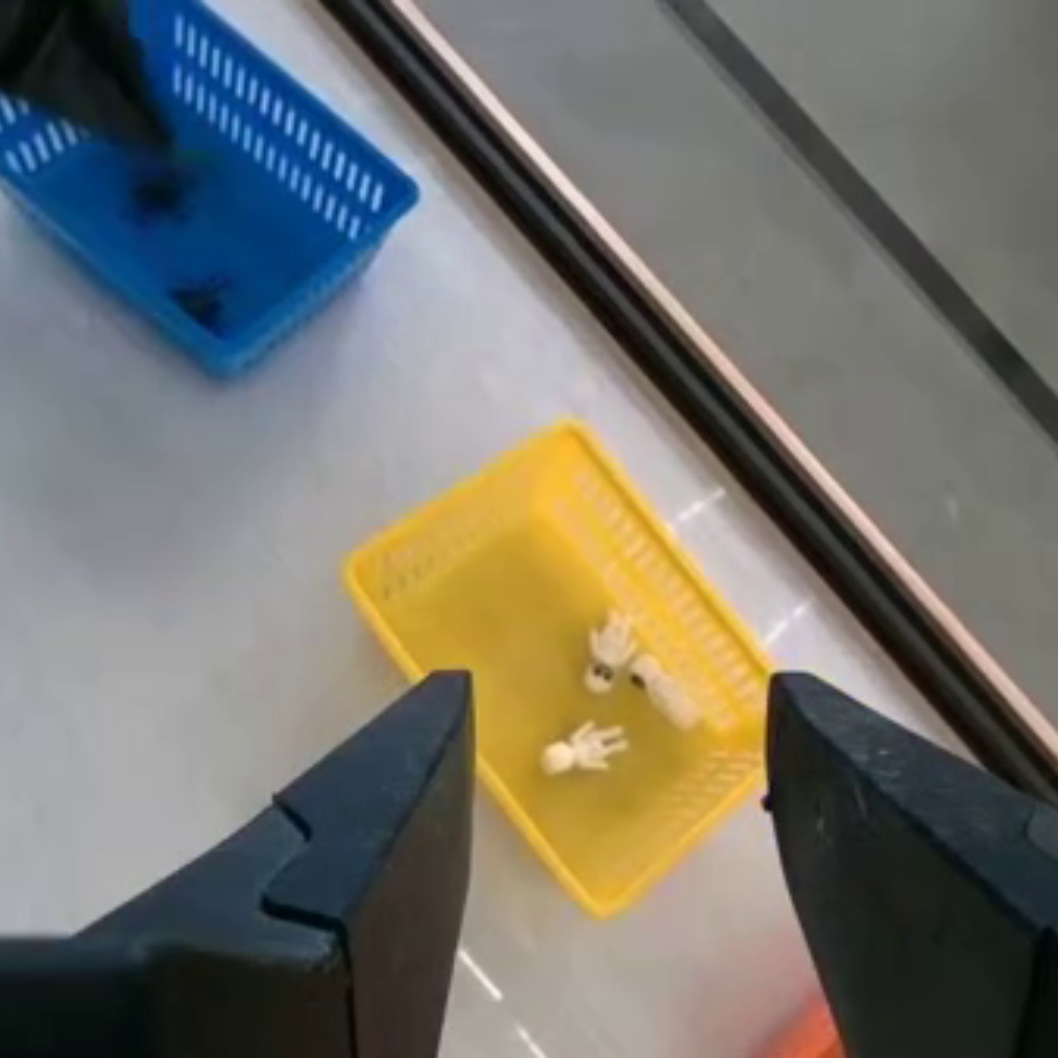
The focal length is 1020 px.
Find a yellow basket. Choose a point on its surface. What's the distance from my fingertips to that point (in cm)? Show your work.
Where the fingertips would meet: pixel (646, 732), depth ~ 10.9 cm
Yellow basket: pixel (461, 596), depth ~ 41.5 cm
Ahead = object depth - fingertip depth = 41.5 - 10.9 = 30.6 cm
Right of the fingertips ~ -4.6 cm
Down from the fingertips ~ -0.4 cm
Straight-line distance = sqrt(ahead**2 + right**2 + down**2) = sqrt(30.6**2 + (-4.6)**2 + (-0.4)**2) = 30.9 cm
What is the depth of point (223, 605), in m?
0.395
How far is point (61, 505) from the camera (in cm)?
39.1
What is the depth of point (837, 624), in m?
0.460
